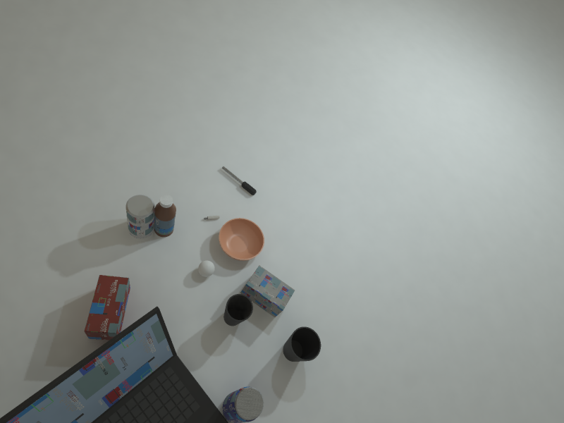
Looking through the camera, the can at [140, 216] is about 0.877 meters away.
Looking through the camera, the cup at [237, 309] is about 0.951 meters away.
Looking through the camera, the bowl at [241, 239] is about 1.060 meters away.
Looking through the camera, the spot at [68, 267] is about 0.885 meters away.
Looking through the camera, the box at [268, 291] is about 0.930 meters away.
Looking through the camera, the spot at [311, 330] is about 0.897 meters away.
